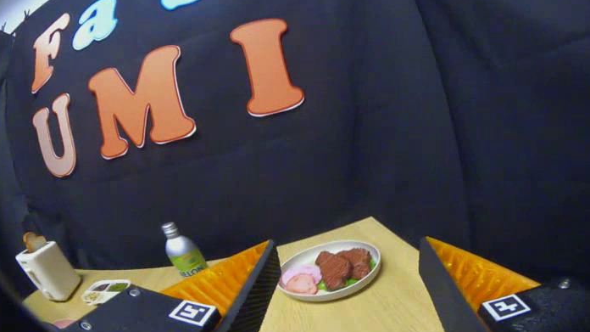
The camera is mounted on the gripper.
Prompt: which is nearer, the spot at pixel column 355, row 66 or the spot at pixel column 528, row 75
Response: The spot at pixel column 528, row 75 is the nearer one.

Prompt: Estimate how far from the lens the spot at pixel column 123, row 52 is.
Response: Close to 69.0 centimetres.

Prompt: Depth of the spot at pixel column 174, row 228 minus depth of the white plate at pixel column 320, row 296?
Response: The gap is 7.6 centimetres.

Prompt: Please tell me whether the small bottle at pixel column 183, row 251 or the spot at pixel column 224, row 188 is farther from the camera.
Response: Looks like the spot at pixel column 224, row 188.

